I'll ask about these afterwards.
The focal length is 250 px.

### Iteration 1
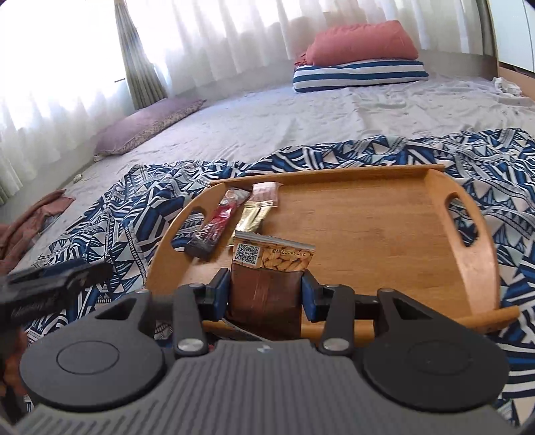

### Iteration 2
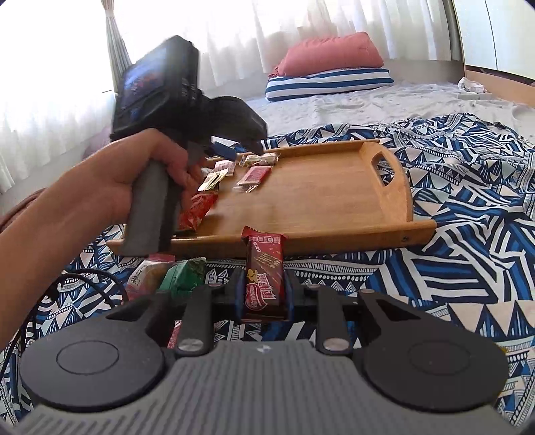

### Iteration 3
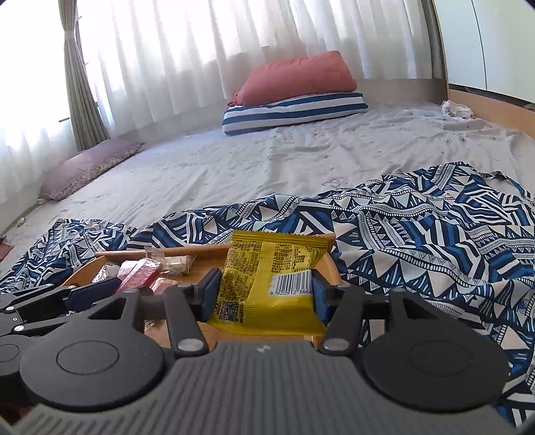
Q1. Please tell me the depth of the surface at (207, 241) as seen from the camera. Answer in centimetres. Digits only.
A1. 37.1

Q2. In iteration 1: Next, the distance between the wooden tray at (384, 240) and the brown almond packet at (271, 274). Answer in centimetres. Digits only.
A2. 18.0

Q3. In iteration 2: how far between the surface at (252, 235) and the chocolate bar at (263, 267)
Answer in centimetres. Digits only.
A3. 3.1

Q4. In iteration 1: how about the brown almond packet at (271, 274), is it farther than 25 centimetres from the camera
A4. no

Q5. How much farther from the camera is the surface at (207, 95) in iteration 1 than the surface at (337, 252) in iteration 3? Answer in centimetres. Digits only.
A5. 124.5

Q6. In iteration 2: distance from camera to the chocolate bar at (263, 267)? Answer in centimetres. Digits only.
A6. 13.2

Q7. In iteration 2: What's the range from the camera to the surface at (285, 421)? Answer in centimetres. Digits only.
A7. 3.4

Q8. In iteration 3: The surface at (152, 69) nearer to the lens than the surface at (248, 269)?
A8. no

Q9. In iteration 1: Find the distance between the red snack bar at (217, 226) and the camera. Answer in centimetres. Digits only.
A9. 31.5

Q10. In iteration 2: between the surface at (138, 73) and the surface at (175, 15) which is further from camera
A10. surface at (175, 15)

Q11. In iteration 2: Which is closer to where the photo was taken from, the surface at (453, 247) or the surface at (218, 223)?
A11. surface at (453, 247)

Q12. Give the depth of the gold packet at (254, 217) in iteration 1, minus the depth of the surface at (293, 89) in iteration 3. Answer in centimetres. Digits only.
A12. -68.7

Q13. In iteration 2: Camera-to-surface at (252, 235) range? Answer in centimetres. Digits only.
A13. 15.8

